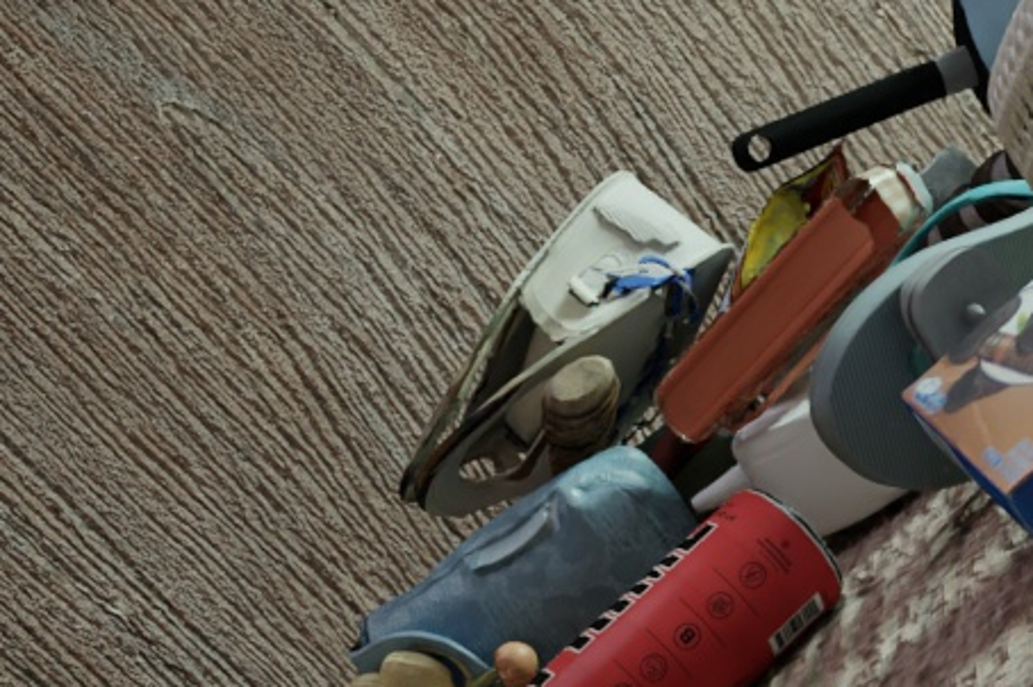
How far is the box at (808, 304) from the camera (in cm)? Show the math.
Edge pixels: (909, 167), (672, 433)
Real span ≈ 16.0 cm
Apparent span = √((909 − 672)² + (433 − 167)²) = 356 px
Focal length ≈ 2090 px
Depth = focal length × real span / apparent span = 2090 × 16.0 / 356 = 93.9 cm
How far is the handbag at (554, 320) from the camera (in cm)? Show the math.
Edge pixels: (673, 204), (448, 517)
Real span ≈ 20.6 cm
Apparent span = √((673 − 448)² + (517 − 204)²) = 385 px
Depth = focal length × real span / apparent span = 2090 × 20.6 / 385 = 111.8 cm
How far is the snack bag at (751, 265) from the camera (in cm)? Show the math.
Edge pixels: (841, 142), (661, 468)
Real span ≈ 19.5 cm
Apparent span = √((841 − 661)² + (468 − 142)²) = 372 px
Depth = focal length × real span / apparent span = 2090 × 19.5 / 372 = 109.6 cm
